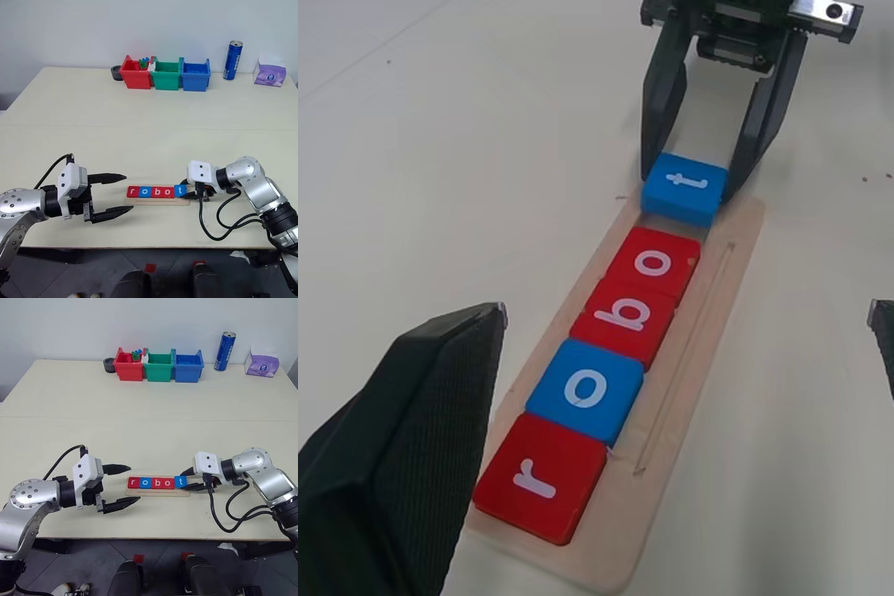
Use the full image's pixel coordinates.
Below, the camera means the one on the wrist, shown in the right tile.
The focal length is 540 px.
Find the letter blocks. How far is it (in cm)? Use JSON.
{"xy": [615, 363], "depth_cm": 18.1}
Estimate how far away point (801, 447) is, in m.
0.172
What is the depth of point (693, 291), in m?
0.208
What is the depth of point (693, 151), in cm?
26.8
